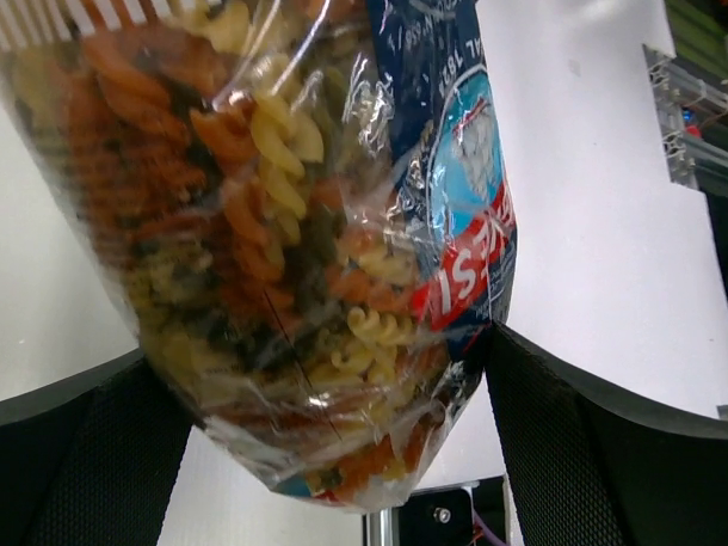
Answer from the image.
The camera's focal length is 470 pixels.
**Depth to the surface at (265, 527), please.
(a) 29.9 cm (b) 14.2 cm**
(a) 29.9 cm

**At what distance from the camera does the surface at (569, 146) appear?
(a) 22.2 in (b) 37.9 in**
(a) 22.2 in

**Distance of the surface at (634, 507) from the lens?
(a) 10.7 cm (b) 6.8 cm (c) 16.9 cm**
(b) 6.8 cm

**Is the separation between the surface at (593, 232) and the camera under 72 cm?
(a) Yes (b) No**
(a) Yes

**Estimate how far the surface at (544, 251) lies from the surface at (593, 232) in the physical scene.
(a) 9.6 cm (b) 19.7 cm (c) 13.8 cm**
(a) 9.6 cm

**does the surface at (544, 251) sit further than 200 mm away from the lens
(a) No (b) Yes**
(b) Yes

